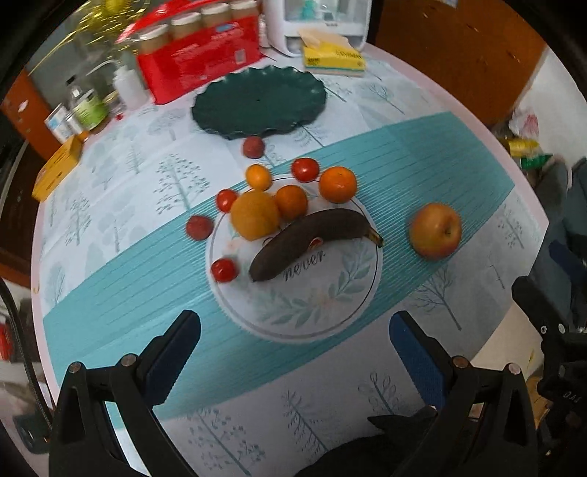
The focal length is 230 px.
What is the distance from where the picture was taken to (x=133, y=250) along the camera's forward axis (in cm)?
25.7

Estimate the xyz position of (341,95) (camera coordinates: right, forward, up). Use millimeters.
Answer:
(97, 360, 301)

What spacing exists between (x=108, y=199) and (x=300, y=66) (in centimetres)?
50.0

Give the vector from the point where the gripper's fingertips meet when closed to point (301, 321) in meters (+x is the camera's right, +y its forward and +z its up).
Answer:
(0.010, 0.097, -0.042)

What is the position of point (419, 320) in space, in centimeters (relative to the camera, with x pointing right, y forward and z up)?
(14.8, 22.3, -8.4)

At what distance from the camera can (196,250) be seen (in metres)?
0.256

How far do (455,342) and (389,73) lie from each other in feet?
1.976

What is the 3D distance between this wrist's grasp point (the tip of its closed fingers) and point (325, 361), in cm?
12.2

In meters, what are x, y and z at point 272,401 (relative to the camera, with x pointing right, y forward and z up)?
(-0.020, 0.198, -0.161)

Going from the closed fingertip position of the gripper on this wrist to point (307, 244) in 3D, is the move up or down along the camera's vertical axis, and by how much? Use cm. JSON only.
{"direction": "up", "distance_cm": 3.9}

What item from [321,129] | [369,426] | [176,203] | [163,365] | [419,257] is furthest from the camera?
[321,129]

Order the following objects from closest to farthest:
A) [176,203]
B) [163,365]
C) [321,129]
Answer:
1. [163,365]
2. [176,203]
3. [321,129]

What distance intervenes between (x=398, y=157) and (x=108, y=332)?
498 millimetres

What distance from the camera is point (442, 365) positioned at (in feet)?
0.204

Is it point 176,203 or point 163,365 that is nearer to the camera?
point 163,365

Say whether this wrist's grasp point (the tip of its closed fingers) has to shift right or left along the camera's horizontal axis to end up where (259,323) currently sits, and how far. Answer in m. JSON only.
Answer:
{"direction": "left", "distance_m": 0.034}

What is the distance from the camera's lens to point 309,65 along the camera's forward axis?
37.2 cm

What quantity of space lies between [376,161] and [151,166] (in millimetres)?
360

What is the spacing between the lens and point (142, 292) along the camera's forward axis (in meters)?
0.238

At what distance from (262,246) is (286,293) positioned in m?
0.061

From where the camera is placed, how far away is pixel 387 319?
22.6 cm

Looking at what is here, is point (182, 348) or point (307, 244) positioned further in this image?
point (307, 244)

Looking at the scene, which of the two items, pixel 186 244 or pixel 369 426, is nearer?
pixel 369 426

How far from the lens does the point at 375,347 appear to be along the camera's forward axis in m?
0.216

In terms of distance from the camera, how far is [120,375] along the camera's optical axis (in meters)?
0.054

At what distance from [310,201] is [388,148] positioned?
169mm

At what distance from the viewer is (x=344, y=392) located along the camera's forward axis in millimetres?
200
